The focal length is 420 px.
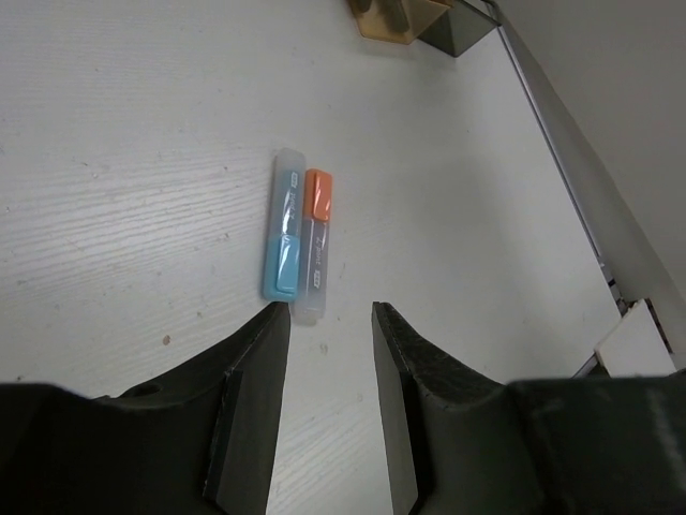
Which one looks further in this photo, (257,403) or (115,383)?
(115,383)

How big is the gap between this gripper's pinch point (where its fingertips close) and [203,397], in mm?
85

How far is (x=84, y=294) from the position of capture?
0.752 ft

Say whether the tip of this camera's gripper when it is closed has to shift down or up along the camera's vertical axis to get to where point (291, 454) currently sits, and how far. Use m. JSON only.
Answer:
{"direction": "down", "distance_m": 0.107}

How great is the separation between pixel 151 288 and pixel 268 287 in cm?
7.3

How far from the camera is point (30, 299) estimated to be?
21.5cm

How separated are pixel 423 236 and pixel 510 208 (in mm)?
164

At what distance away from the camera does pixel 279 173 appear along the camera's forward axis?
31.9cm

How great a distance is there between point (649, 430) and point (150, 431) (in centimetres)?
4.8

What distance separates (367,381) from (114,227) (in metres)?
0.202

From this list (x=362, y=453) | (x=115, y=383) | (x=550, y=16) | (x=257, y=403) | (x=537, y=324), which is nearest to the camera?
(x=257, y=403)

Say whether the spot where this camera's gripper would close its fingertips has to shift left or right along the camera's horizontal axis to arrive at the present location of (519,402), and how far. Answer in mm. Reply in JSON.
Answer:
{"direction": "right", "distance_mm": 20}

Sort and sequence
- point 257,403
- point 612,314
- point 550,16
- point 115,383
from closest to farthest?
point 257,403, point 115,383, point 612,314, point 550,16

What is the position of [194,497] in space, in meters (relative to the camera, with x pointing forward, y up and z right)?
(0.065, -0.037, -0.024)

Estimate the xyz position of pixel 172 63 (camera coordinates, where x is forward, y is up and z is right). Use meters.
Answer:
(0.297, 0.143, -0.124)

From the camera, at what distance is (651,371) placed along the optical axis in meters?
0.577

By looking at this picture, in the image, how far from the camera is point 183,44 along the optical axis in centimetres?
30.7

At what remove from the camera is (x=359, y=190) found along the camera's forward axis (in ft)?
1.202

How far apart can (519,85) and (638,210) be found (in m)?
0.256

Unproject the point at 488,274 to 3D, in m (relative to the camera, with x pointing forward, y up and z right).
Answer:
(0.439, -0.011, 0.149)

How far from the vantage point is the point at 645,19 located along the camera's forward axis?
1.811ft

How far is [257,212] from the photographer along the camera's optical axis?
0.997 feet

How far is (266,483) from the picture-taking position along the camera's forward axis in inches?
4.22

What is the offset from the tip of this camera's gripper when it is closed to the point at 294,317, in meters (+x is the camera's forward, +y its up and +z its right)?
(0.148, -0.022, -0.031)

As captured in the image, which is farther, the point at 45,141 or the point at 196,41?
the point at 196,41

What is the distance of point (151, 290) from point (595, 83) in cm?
66.4
